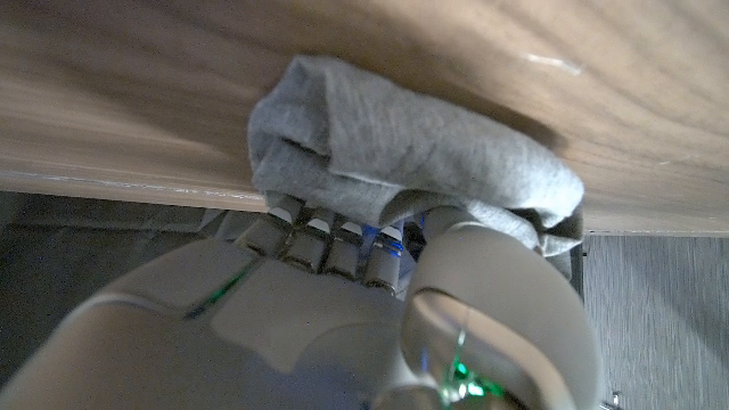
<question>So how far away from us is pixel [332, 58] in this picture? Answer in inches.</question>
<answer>about 2.3 in</answer>
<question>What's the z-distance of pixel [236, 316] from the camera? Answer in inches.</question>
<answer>about 2.3 in</answer>
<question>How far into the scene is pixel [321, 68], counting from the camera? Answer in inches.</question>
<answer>about 2.3 in</answer>
